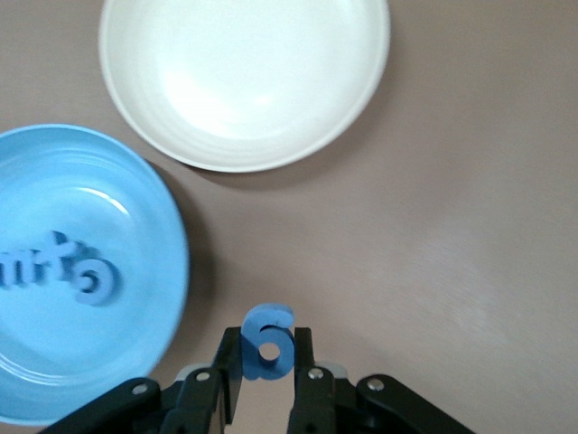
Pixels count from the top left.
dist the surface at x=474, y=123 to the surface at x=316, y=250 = 146mm.
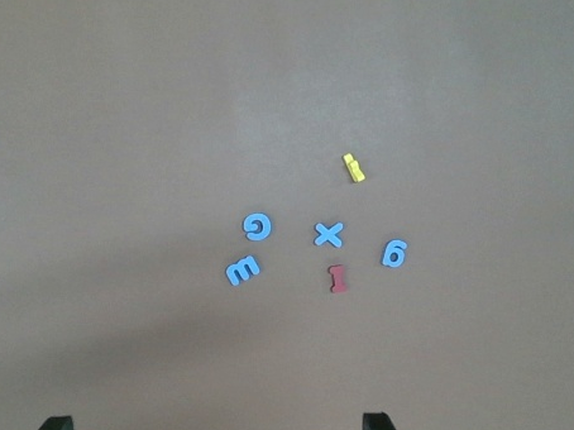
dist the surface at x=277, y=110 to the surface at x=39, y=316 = 371mm.
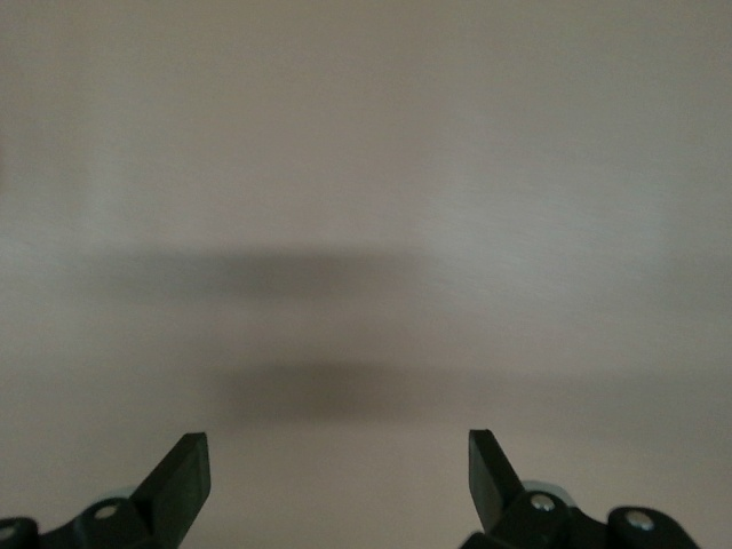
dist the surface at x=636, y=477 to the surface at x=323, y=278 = 224mm.
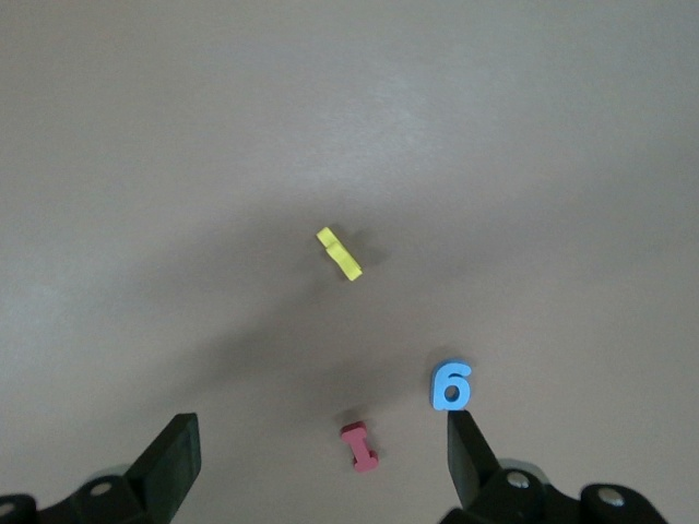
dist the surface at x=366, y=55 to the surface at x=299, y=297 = 148mm.
